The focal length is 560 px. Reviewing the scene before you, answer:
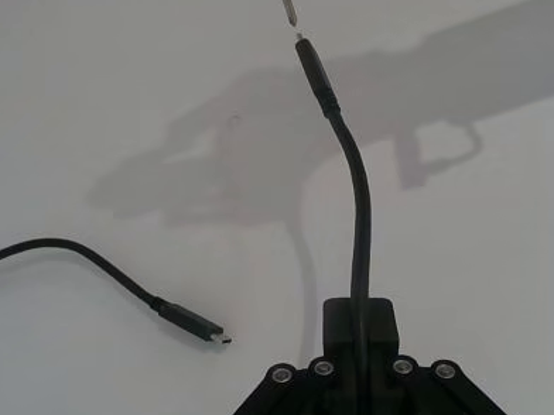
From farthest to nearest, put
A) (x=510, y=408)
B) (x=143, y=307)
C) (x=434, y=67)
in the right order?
(x=434, y=67) → (x=143, y=307) → (x=510, y=408)

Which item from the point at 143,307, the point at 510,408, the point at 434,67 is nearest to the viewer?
the point at 510,408

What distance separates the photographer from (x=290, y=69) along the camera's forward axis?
0.329m

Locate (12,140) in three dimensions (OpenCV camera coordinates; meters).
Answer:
(-0.149, -0.037, 0.337)

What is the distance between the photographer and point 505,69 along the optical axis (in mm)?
295

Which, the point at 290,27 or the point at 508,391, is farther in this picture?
the point at 290,27

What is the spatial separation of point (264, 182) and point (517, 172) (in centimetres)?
12.2

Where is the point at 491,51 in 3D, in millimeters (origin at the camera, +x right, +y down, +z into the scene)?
(119, -87, 305)

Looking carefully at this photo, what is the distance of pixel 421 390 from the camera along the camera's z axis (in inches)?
5.47

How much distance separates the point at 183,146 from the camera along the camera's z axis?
1.006 feet

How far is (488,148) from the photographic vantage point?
266 mm

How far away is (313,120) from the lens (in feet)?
0.984

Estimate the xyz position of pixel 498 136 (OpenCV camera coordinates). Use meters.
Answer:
(0.109, -0.036, 0.269)

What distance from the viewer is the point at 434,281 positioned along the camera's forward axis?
229 mm

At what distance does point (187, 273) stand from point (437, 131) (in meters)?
0.141

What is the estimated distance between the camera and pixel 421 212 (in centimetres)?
25.1

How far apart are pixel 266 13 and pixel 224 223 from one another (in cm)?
16.4

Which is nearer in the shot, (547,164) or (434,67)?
(547,164)

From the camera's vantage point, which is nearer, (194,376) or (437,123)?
(194,376)

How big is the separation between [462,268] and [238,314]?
0.322 feet

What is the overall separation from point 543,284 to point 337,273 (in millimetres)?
87

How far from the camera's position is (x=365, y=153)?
279mm

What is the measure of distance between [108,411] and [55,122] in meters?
0.182
